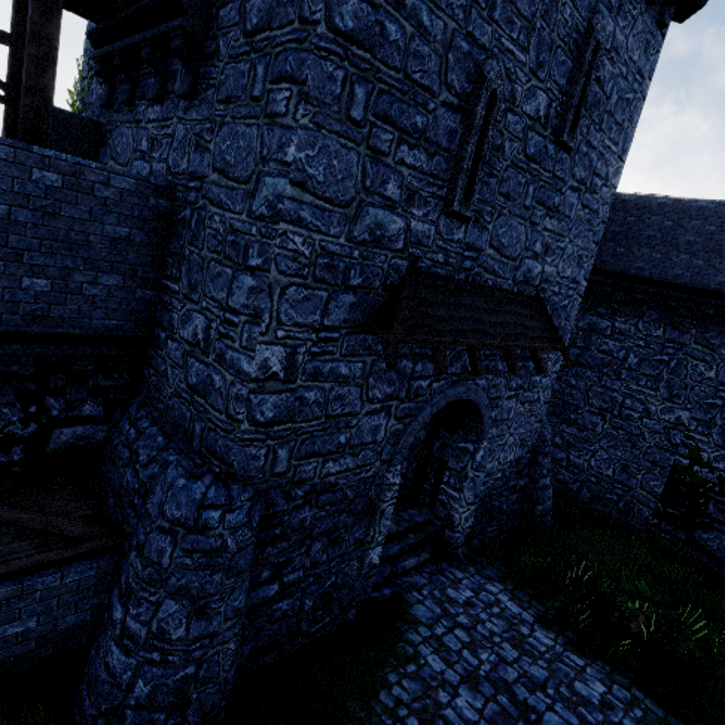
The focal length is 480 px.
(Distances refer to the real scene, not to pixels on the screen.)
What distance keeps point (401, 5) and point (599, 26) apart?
5274 mm

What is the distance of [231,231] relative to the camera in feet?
21.3

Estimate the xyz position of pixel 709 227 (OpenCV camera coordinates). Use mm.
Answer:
(10313, -4022, 13647)

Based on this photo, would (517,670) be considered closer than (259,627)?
No

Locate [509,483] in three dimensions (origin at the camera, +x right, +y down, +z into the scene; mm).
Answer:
(4006, 3257, 12865)

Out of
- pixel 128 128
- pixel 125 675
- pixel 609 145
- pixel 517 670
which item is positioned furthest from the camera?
pixel 609 145

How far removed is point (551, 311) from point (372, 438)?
6013mm

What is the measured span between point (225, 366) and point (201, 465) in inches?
58.2

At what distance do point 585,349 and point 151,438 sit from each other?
47.9ft

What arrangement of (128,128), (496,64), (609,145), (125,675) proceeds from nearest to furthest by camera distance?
(125,675) < (496,64) < (128,128) < (609,145)

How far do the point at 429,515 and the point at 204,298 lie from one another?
25.7ft

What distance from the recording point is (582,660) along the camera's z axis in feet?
29.6

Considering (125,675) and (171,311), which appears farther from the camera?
(171,311)

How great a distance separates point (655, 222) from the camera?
48.1ft

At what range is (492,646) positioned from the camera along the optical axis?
8877 millimetres

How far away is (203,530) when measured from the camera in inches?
246

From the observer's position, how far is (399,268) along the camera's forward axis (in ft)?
24.3

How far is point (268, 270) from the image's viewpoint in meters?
6.04

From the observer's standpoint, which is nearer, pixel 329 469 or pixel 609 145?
pixel 329 469

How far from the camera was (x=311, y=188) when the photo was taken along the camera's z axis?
5.89 m

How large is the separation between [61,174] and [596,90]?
10018 mm

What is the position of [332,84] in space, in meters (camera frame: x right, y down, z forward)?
(-0.35, -3.33, 5.60)

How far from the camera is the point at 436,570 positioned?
10.8 metres
